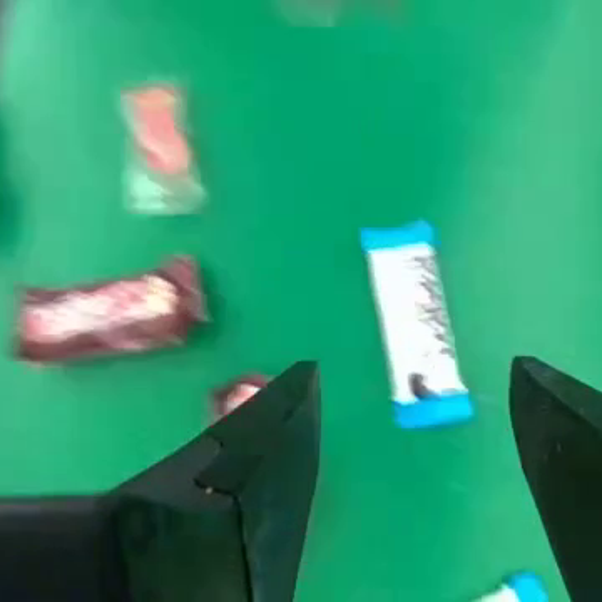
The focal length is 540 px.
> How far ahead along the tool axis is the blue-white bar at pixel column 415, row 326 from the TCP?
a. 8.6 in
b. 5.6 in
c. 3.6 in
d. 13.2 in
b
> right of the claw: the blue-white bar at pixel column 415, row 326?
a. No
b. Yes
b
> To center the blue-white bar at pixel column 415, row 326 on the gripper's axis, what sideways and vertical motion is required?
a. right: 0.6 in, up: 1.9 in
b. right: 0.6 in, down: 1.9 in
b
